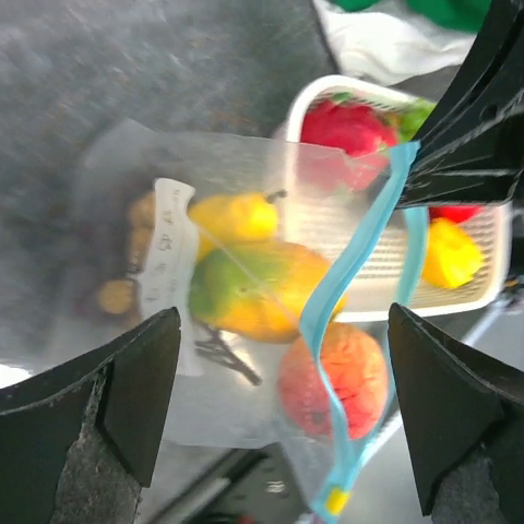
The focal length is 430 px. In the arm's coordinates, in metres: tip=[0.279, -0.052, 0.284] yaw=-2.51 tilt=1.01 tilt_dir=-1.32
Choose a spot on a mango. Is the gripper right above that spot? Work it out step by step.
Mango: at (251, 289)
Going straight down, the gripper lands at: (130, 290)
Gap right in the image ~ 0.035 m
Gap up in the image ~ 0.005 m
Image right, in the arm's axes = (cos(yaw), sin(yaw)) = (cos(-2.51), sin(-2.51)) = (-0.807, -0.590)
Image up, in the arm's axes = (-sin(yaw), cos(yaw)) = (0.590, -0.807)
Move = gap right * image right + gap up * image up = 0.035 * (-0.807, -0.590) + 0.005 * (0.590, -0.807) = (-0.025, -0.025) m
New position = tip + move = (0.279, -0.052) + (-0.025, -0.025) = (0.254, -0.077) m
Length of the move = sqrt((-0.025)**2 + (-0.025)**2) = 0.035 m
Lined up (within 0.02 m)? 0.035 >= 0.02, so no
